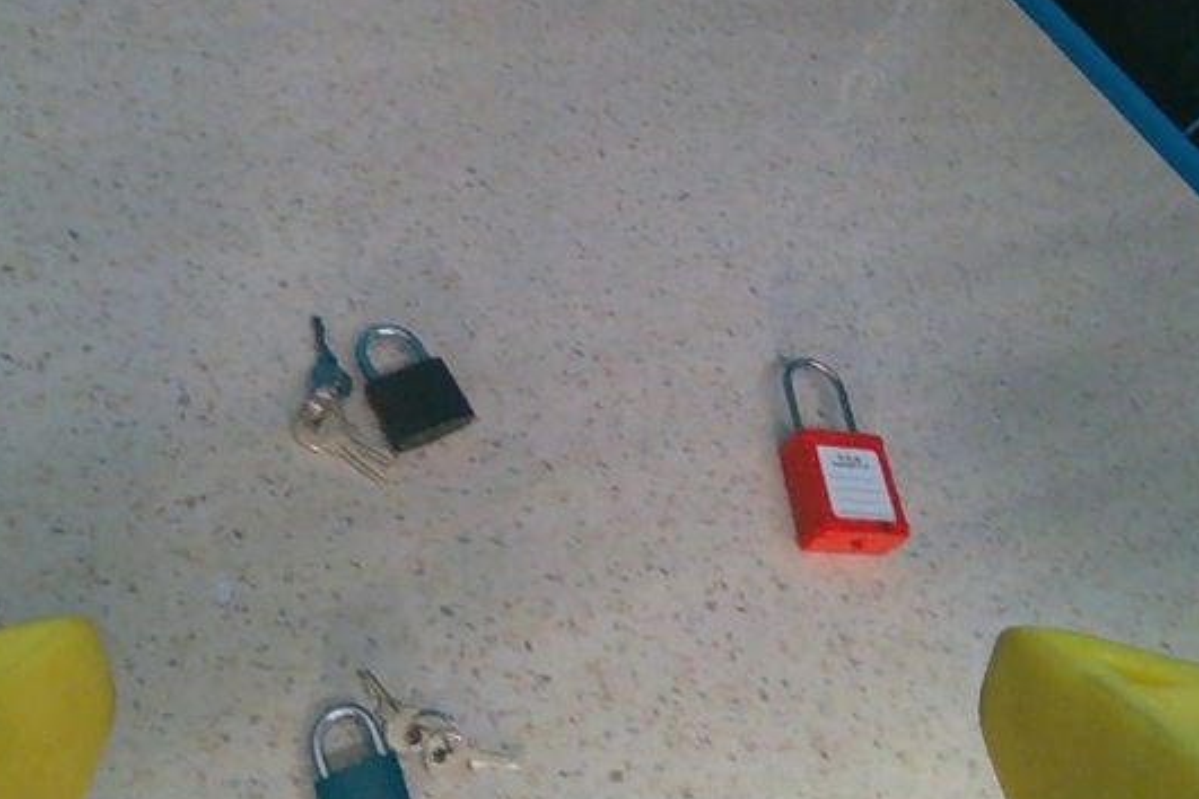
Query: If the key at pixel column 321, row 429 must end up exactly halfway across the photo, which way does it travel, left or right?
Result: right
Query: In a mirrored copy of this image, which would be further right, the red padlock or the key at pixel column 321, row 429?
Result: the key
